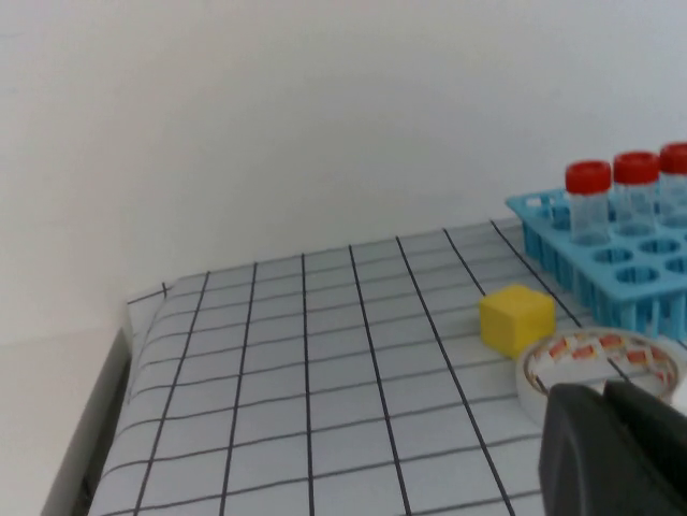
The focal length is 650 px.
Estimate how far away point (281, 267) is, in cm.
69.5
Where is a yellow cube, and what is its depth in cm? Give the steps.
Pixel: (516, 314)
Edge pixels: (480, 321), (554, 321)
Apparent size = 554 - 480 = 74 px
Actual size: about 5.1 cm
Depth = focal length * actual size / apparent size = 650 * 5.1 / 74 = 44.8 cm
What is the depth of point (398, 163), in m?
0.680
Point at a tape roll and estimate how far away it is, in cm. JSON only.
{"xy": [585, 355], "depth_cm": 45.1}
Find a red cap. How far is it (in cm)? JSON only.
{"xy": [636, 167], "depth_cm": 46.4}
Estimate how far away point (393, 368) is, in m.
0.480
